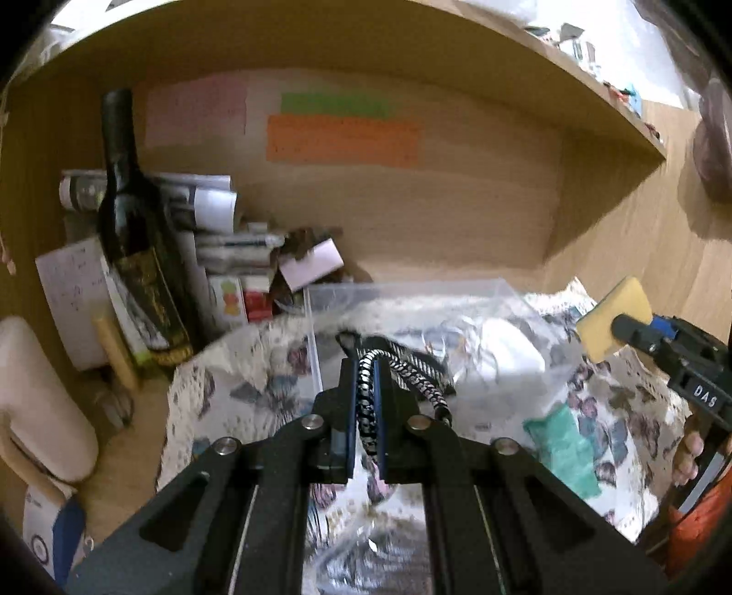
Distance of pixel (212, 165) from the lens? Depth: 30.0cm.
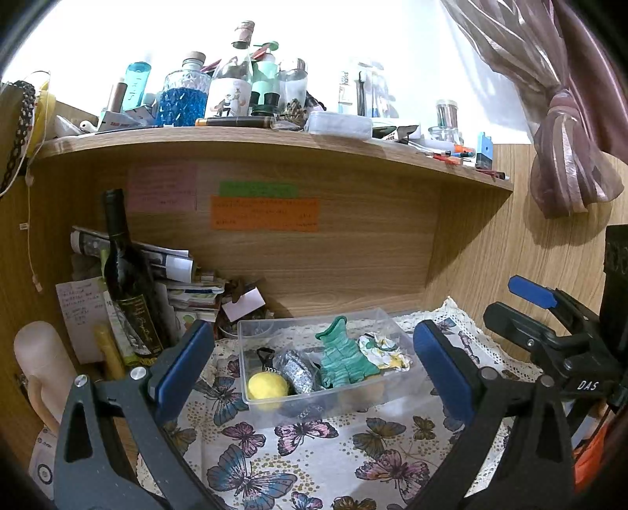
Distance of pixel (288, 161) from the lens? Depth: 40.2cm.
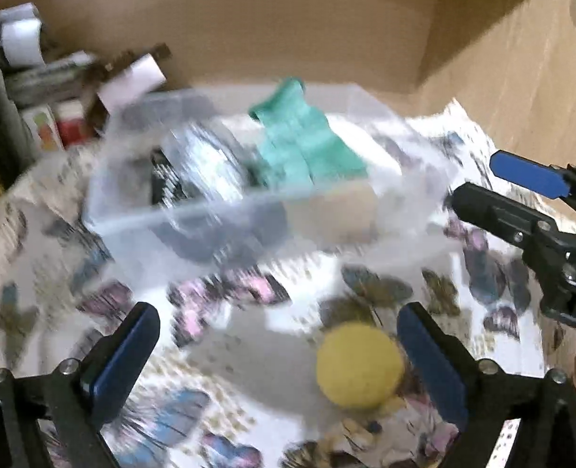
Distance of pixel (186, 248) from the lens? Depth: 16.4cm.
